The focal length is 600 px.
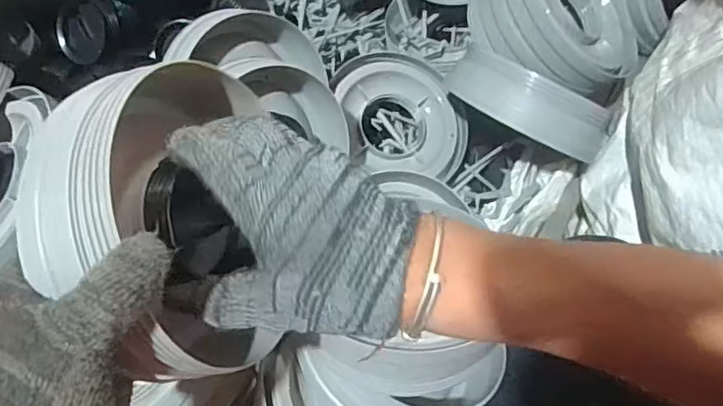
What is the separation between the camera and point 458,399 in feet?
1.609

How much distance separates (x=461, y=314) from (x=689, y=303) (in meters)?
0.099

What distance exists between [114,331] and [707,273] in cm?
25.5

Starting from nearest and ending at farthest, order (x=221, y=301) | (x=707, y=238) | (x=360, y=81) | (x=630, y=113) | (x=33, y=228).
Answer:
(x=33, y=228) < (x=221, y=301) < (x=707, y=238) < (x=630, y=113) < (x=360, y=81)

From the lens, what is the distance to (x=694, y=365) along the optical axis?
0.276 metres

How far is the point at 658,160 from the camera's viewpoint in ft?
1.637

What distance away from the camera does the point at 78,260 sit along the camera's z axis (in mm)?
237

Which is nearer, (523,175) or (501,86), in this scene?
(501,86)

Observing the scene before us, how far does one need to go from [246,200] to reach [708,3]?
19.07 inches

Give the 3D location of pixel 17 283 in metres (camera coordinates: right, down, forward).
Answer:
(-0.144, 0.034, 0.243)

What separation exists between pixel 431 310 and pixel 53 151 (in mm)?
180

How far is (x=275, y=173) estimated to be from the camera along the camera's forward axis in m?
0.259

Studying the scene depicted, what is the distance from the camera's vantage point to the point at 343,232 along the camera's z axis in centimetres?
25.8

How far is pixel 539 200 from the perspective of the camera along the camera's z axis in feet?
2.034

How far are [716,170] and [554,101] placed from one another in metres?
0.140

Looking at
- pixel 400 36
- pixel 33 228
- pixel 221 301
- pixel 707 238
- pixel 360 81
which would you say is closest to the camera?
pixel 33 228

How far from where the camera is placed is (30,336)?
0.220 m

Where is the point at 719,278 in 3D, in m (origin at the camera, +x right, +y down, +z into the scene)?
(0.160, 0.033, 0.281)

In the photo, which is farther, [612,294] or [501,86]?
[501,86]

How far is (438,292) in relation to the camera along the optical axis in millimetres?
273

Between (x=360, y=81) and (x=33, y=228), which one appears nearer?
(x=33, y=228)

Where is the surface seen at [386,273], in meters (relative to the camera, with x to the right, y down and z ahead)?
(0.011, 0.031, 0.265)
